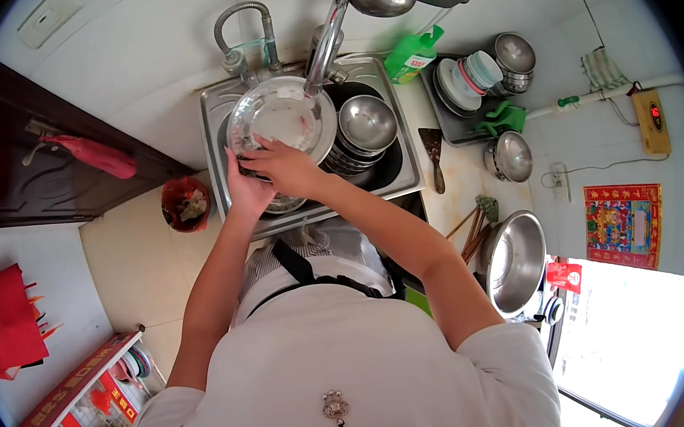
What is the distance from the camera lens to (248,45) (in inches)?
16.94

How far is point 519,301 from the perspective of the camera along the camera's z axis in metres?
0.721

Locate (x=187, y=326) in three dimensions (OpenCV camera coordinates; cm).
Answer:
(-22.5, 16.5, 28.8)

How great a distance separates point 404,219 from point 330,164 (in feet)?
1.294

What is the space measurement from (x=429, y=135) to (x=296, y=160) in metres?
0.506

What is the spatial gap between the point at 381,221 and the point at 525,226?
746 mm

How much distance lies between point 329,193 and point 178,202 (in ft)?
3.636

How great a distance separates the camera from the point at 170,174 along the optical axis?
111.0 centimetres

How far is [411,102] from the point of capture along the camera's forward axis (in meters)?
0.705

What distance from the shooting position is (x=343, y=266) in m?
0.403

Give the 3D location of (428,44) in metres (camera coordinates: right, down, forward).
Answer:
(0.220, -0.424, 0.497)

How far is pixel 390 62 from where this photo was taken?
623 millimetres

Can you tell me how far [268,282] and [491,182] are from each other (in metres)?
0.828

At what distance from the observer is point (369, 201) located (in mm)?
367

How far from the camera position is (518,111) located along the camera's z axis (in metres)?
0.715

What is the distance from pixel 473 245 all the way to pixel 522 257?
0.293m

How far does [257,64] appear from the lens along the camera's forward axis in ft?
1.681

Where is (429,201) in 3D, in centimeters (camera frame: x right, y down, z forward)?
(26.1, -3.7, 71.4)
